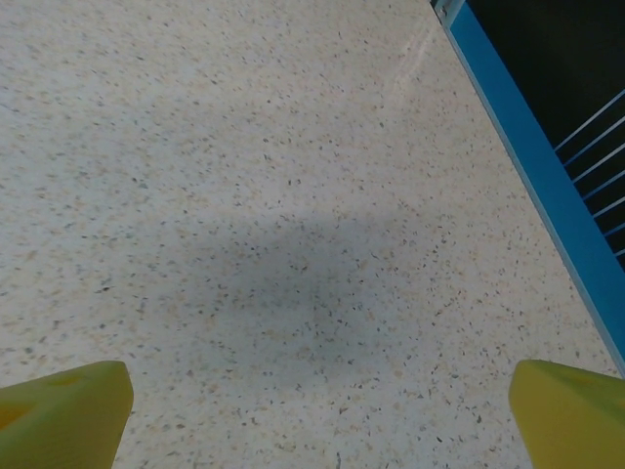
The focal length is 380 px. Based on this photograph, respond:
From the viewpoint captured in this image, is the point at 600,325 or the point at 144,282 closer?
the point at 144,282

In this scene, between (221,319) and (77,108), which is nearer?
(221,319)

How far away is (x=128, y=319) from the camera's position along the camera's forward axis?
0.201 meters

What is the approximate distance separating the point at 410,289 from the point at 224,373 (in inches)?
4.92

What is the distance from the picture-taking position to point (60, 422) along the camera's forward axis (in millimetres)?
70

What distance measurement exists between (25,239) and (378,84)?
0.285 meters

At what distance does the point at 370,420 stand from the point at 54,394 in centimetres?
16.8

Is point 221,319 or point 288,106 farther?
point 288,106

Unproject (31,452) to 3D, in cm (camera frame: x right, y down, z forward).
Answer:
(-4.8, 3.6, 6.4)

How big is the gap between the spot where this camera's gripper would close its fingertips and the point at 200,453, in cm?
12.4

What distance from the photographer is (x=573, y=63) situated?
0.337 m

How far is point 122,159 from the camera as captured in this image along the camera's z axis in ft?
0.803

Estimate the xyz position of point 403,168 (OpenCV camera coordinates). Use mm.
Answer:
(69, -54, 295)

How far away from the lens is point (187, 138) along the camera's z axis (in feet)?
0.866

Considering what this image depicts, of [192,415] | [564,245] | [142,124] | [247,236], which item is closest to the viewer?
[192,415]

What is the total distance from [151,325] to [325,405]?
0.334 ft

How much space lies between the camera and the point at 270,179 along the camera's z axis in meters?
0.264

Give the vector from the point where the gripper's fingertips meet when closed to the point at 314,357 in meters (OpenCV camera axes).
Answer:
(-0.001, 0.032, 0.121)

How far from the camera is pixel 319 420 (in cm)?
19.9

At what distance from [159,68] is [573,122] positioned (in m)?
0.355

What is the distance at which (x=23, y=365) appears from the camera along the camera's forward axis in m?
0.181

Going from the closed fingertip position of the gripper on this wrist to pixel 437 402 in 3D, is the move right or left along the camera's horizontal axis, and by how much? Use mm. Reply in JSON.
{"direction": "right", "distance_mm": 69}

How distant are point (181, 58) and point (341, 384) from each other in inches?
10.53

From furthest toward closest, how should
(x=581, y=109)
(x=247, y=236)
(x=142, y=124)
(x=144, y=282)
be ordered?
(x=581, y=109)
(x=142, y=124)
(x=247, y=236)
(x=144, y=282)

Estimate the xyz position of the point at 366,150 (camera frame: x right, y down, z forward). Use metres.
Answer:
(0.041, -0.068, 0.296)

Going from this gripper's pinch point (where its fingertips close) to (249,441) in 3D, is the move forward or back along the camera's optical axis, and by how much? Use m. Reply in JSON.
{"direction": "forward", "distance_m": 0.094}

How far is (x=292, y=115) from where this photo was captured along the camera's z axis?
29.6 cm
